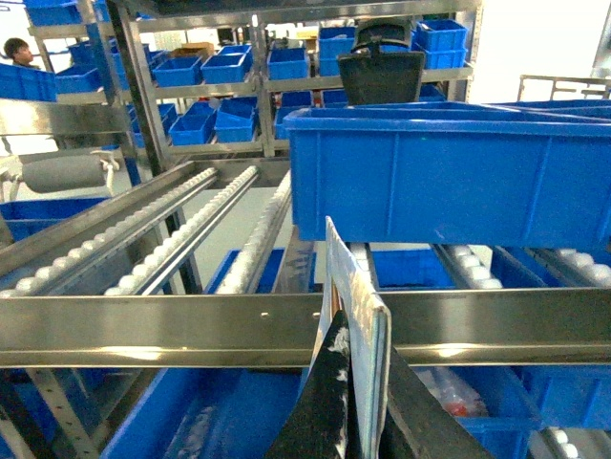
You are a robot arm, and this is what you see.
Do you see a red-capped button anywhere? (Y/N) N
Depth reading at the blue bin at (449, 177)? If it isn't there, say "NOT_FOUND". 21.0 inches
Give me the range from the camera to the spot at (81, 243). 29.6 inches
